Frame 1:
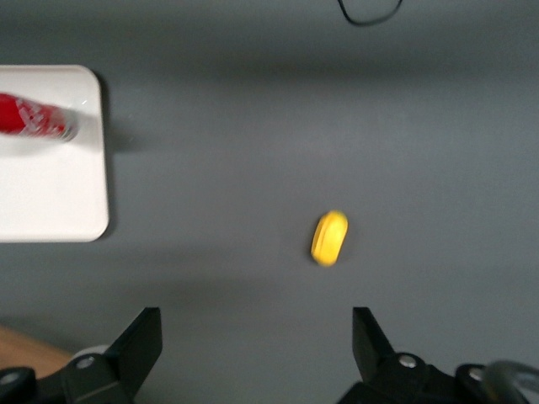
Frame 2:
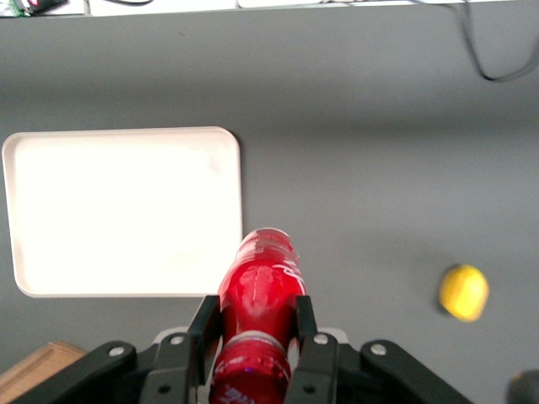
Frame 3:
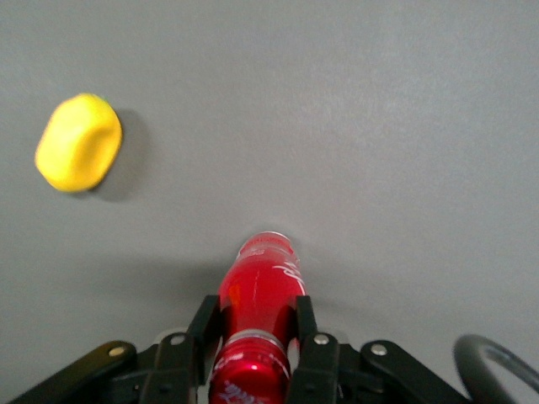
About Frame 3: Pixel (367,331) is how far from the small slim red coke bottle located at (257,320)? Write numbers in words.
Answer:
Twenty-one centimetres
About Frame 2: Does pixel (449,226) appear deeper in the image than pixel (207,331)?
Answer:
Yes
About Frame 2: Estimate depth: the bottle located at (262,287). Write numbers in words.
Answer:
Fourteen centimetres
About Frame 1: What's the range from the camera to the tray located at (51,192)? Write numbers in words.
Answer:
Fifty-one centimetres
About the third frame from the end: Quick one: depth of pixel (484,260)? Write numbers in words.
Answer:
Fifty-four centimetres
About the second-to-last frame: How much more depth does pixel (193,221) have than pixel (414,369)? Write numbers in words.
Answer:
Forty-two centimetres
